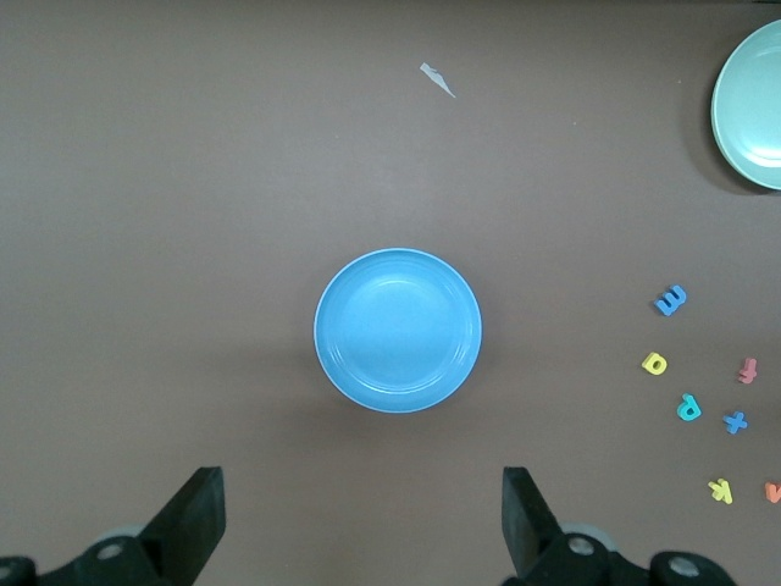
* **tool-frame up/down offset to the blue plate at x=397, y=318:** 0.2 cm up
* **the blue plate at x=397, y=318 lateral displacement:** 1.3 cm to the right
* **the blue plate at x=397, y=318 z distance from camera:** 57.8 cm
